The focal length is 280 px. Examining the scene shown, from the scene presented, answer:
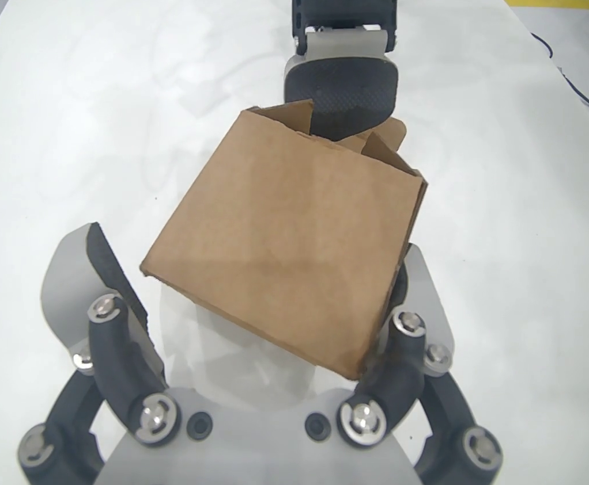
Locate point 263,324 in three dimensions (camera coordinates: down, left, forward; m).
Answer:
(0.027, 0.010, 0.090)

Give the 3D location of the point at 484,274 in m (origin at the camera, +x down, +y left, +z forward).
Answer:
(0.021, -0.124, 0.190)

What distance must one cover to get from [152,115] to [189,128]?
0.118ft

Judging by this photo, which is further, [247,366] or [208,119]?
[208,119]

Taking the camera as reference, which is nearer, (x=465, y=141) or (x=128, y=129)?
(x=128, y=129)

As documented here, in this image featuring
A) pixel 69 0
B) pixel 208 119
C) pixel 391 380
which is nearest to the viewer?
pixel 391 380

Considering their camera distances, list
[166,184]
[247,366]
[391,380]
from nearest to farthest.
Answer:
[391,380]
[247,366]
[166,184]

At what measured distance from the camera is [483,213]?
0.207m

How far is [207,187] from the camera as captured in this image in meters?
0.106

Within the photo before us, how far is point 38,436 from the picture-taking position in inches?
2.32

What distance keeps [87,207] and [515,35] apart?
0.449 m

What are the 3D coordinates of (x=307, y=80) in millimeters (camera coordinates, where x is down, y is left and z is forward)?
(-82, -7, 137)

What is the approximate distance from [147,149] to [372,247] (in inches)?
7.34

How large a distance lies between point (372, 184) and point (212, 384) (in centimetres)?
13.3

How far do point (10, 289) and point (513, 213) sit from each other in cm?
35.2

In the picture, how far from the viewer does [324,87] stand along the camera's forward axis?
13.9 centimetres

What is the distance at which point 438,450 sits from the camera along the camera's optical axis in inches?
2.94

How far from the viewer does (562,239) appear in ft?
0.676

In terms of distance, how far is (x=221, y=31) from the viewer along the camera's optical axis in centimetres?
25.3

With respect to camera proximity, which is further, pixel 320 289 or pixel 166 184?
pixel 166 184

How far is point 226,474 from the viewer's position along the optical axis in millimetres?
50

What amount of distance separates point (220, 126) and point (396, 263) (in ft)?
0.577

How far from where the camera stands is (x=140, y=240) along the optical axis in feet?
0.573
